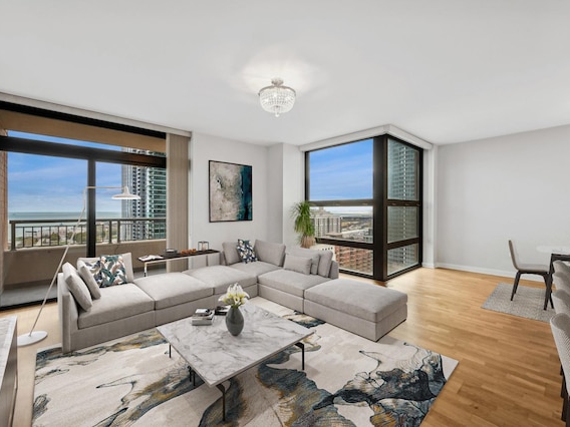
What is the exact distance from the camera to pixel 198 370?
1.78 metres

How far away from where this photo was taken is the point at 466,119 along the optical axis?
435 cm

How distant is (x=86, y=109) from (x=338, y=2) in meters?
3.61

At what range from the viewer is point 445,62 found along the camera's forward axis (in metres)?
2.60

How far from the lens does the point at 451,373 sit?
2304mm

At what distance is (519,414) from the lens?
186 cm

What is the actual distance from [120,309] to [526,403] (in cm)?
351

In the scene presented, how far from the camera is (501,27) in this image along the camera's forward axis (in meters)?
2.12

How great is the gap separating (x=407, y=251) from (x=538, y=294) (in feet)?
6.79

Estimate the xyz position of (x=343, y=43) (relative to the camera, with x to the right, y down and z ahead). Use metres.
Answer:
(0.48, -1.41, 2.27)

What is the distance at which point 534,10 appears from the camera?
1937mm

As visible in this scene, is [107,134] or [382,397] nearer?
[382,397]

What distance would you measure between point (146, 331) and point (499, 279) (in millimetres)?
5962

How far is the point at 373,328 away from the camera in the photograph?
2803 mm

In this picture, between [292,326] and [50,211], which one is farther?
[50,211]

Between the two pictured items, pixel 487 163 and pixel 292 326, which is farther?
pixel 487 163

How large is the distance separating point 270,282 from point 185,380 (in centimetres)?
195

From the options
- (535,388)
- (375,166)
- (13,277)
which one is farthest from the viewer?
(375,166)

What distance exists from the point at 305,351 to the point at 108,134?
4132mm

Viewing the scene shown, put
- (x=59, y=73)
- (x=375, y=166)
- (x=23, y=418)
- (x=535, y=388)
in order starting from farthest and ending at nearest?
(x=375, y=166) > (x=59, y=73) > (x=535, y=388) > (x=23, y=418)

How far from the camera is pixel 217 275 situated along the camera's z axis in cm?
393

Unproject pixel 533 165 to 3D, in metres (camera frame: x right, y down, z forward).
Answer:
(4.49, -0.86, 5.07)

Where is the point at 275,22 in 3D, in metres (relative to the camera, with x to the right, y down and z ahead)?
(-0.07, -1.41, 2.02)
